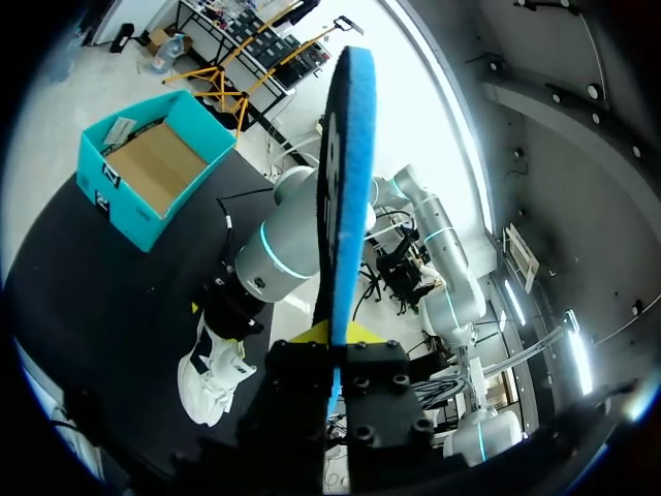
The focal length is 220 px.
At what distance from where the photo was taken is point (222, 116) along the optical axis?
6.354 feet

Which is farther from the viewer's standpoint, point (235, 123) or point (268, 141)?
point (268, 141)

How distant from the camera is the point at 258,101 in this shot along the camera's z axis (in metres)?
2.488

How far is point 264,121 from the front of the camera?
2.722 metres

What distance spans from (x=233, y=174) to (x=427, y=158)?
10.604 feet

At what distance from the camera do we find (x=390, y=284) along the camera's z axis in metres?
3.207

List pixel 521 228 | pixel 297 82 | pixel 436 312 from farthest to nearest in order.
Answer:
pixel 521 228
pixel 297 82
pixel 436 312

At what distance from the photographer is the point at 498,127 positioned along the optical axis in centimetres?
232.4

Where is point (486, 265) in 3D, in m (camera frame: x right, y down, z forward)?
(3.879, 0.563, 4.580)

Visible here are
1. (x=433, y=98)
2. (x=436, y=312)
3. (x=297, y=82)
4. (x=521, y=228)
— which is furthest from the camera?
(x=521, y=228)

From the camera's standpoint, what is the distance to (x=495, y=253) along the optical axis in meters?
4.369

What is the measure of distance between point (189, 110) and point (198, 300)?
22.79 inches

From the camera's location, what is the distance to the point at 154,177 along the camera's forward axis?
42.3 centimetres

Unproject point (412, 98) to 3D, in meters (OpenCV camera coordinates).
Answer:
(1.111, -2.077, 2.490)

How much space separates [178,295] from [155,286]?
0.060m

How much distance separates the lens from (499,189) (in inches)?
121.49

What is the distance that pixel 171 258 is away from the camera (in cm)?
41.3

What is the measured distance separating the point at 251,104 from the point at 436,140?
2.853 meters

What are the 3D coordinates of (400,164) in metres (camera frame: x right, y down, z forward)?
(1.035, -1.248, 3.217)

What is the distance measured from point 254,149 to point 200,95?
3.358 feet

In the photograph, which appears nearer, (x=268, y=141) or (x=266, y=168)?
(x=266, y=168)

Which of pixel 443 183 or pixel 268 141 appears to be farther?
pixel 443 183

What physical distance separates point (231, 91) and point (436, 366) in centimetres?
334.2
